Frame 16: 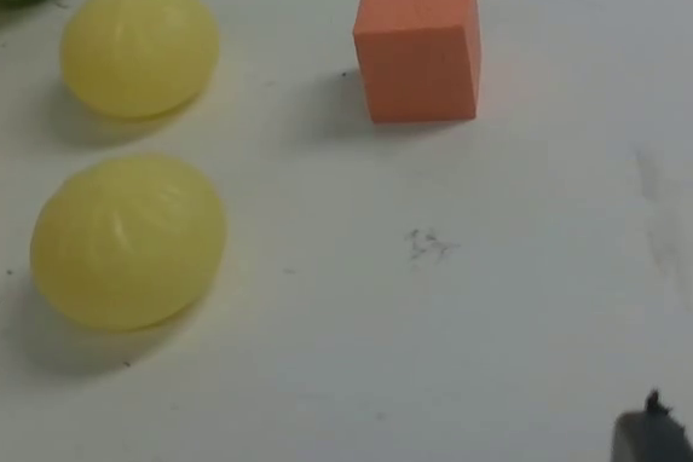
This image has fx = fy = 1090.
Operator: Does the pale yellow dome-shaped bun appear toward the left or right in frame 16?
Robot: left
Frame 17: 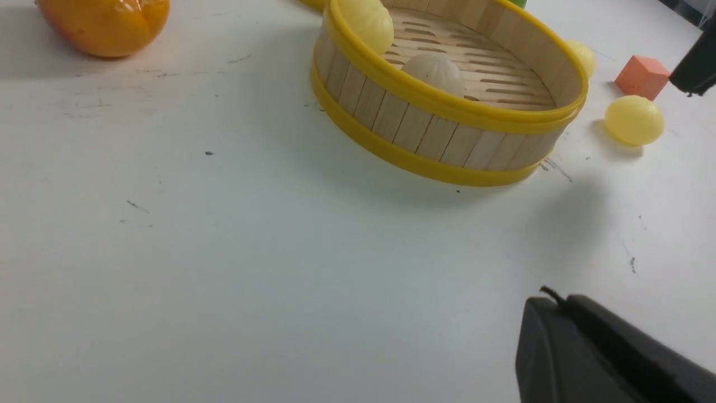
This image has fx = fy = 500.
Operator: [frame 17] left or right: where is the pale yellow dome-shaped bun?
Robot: right
